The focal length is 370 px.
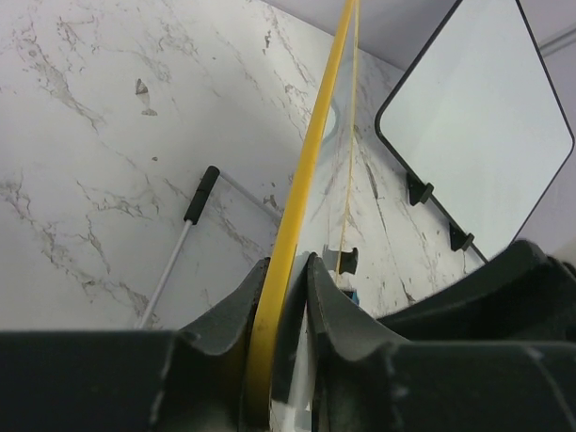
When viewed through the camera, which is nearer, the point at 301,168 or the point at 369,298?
the point at 301,168

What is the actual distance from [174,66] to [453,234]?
0.52 metres

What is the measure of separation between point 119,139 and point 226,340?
22.8 centimetres

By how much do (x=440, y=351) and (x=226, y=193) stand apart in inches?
11.29

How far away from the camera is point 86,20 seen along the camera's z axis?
0.27m

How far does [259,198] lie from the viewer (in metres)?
0.34

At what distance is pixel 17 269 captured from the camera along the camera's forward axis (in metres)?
0.19

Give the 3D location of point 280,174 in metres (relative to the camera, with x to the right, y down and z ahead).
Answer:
(-0.008, -0.041, 0.365)

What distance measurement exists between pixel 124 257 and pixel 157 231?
30mm

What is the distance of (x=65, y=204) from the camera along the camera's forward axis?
0.22 metres

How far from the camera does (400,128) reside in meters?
0.49

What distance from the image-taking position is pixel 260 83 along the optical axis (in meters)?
0.39

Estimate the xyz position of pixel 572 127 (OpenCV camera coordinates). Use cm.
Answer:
(60.7, -18.9, 77.4)

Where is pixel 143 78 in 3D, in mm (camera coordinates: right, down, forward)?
(-112, -107, 286)

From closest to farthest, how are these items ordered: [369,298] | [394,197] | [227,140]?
1. [227,140]
2. [369,298]
3. [394,197]

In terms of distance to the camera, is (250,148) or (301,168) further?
(250,148)

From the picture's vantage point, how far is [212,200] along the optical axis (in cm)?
29.8

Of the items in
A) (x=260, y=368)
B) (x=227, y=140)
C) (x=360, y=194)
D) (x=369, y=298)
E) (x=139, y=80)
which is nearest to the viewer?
(x=260, y=368)

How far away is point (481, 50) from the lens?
522 mm

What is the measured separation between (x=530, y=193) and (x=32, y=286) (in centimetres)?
76.2

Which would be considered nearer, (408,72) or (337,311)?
(337,311)

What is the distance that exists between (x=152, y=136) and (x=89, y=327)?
0.461ft

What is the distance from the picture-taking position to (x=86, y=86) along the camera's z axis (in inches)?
9.87
